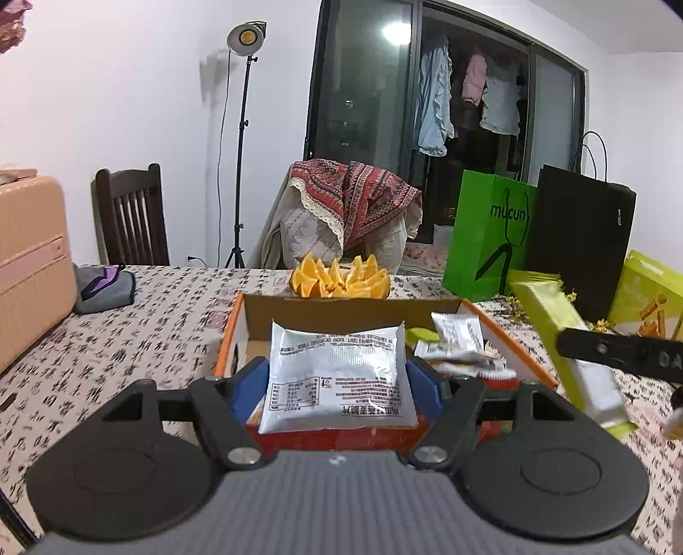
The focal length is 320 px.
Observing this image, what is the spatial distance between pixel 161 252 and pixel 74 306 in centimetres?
70.9

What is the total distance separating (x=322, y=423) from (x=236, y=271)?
1.966ft

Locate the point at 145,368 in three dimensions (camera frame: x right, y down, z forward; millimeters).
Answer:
(-243, 105, 340)

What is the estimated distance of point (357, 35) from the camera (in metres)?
1.654

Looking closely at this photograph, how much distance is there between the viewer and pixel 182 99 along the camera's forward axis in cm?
117.3

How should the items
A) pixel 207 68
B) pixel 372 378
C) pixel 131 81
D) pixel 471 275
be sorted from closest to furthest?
pixel 372 378 < pixel 471 275 < pixel 131 81 < pixel 207 68

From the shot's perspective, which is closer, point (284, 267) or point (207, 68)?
point (284, 267)

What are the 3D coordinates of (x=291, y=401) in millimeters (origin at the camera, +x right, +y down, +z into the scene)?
(-21, 51, 132)

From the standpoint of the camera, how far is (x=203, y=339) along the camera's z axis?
1.384ft

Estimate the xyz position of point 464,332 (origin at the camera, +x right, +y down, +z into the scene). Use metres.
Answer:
(0.151, 0.057, 0.361)

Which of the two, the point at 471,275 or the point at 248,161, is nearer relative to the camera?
the point at 471,275

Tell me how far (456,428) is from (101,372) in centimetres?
41.4

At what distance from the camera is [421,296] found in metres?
0.652

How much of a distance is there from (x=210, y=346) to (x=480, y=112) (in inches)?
126.86

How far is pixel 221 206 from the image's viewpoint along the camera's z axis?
1.712m

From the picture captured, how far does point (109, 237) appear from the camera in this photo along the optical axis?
2.323ft

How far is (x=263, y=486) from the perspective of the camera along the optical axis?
50mm

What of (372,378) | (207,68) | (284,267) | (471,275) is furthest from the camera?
(207,68)

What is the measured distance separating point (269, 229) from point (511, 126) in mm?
2767

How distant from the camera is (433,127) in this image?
2372 mm

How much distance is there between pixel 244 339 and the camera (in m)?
0.404

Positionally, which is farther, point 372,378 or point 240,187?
point 240,187

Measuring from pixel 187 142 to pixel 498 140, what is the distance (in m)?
2.928
